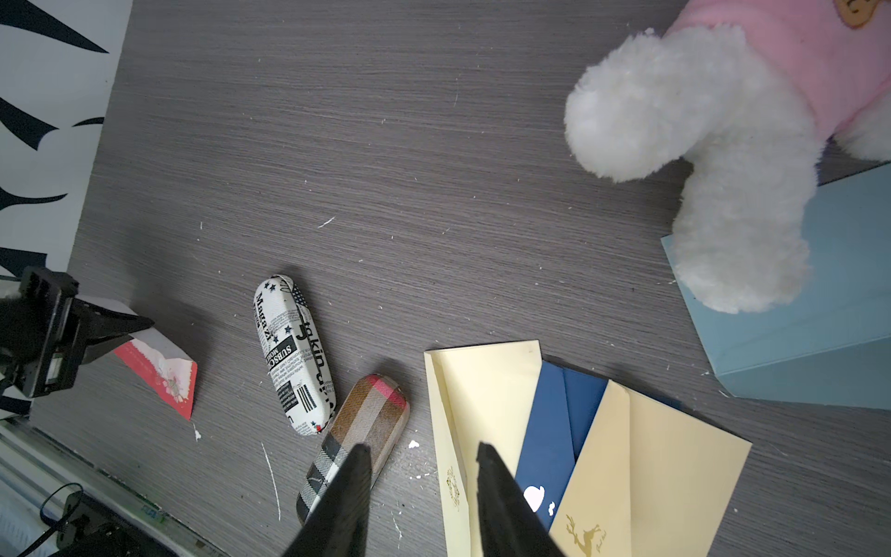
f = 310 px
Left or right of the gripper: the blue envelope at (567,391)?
Right!
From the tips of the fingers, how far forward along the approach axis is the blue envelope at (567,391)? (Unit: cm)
That'd be 13.9 cm.
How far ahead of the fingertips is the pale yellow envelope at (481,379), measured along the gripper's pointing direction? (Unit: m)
Something like 0.160 m.
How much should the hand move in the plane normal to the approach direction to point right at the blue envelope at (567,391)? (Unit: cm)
In the gripper's frame, pointing the fingers straight at the blue envelope at (567,391) calls for a shift of 11.8 cm to the right and 11.2 cm down.
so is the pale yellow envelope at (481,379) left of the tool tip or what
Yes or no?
no
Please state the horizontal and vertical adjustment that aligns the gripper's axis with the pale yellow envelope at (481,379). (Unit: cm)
It's 4.6 cm to the right and 11.9 cm down.
